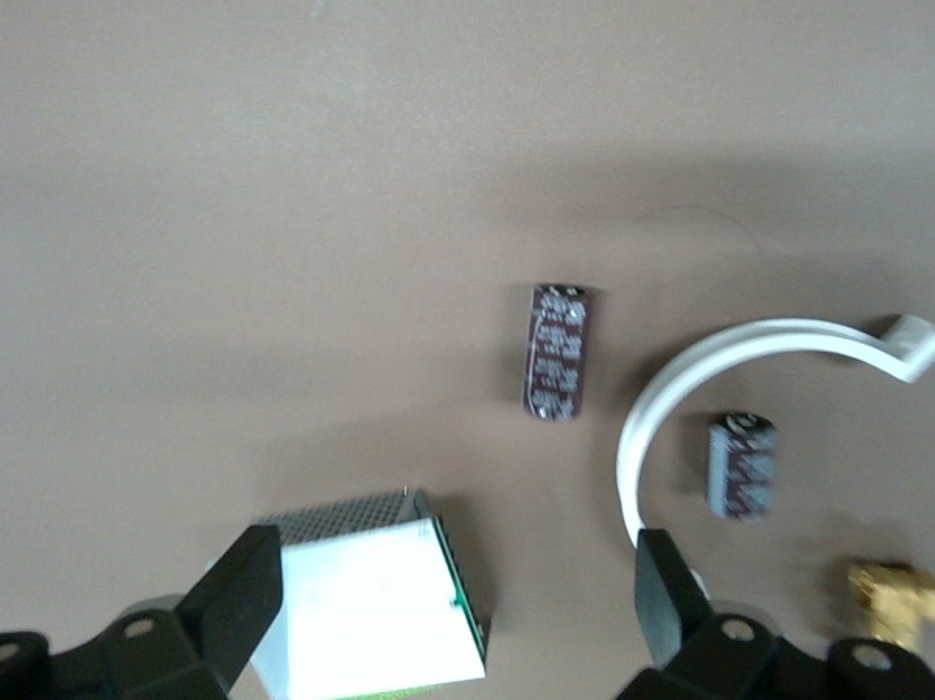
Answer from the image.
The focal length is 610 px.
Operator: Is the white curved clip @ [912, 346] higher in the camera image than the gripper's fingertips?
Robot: Yes.
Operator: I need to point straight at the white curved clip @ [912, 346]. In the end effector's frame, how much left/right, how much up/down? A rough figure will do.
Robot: 8 in to the right, 2 in up.
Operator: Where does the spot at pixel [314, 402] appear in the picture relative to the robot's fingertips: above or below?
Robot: Above.
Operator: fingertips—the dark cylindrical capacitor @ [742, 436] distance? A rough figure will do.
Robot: About 7 in.
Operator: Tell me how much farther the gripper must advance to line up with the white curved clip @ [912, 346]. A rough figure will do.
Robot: About 4 in.
